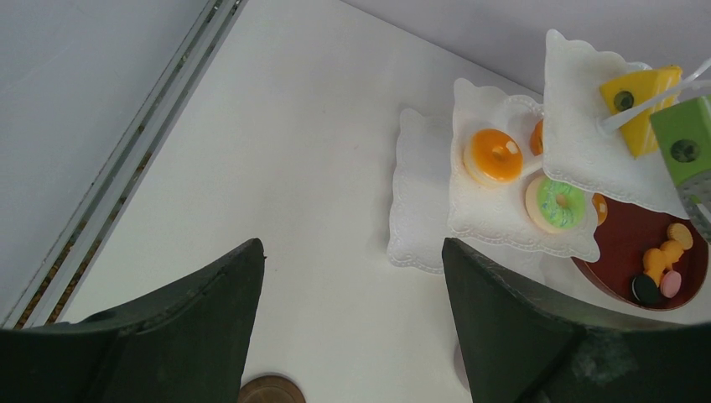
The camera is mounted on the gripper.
Do you need to move left to be aligned with the orange doughnut seen at [492, 153]?
=> No.
Along the approach axis only, how far from the fingertips to the orange doughnut seen at [492, 153]? Report lengths in cm. Roughly is fine. Digits only.
=> 21
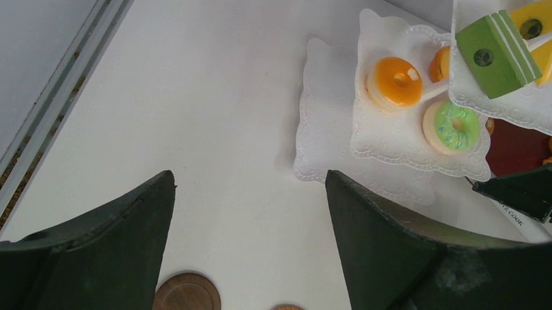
Do you need to move left to be aligned with the green donut seen at [460, 139]?
=> No.
Along the approach axis only, how far from the fingertips to the orange donut seen at [395, 86]? Report lengths in cm. Roughly is fine. Digits only.
=> 19
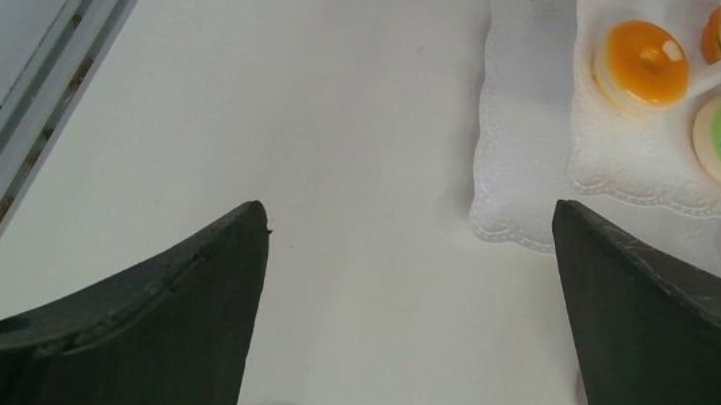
Do you need to move left to be aligned with the orange doughnut seen at [641, 67]?
=> No.
Along the approach axis only, how far from the fingertips to the orange doughnut seen at [641, 67]? Report lengths in cm. Roughly is fine. Digits only.
=> 21
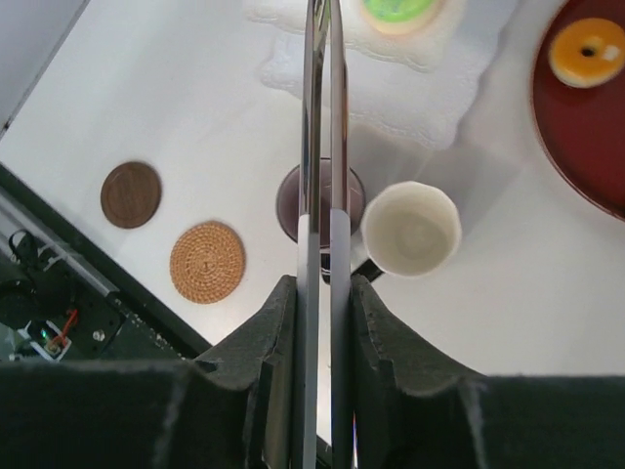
Do you need to move left to be aligned with the orange donut seen at [590, 46]?
=> No.
Along the approach axis only, how far from the fingertips to the orange donut seen at [590, 46]? Report lengths in cm. Roughly is fine. Digits only.
=> 33
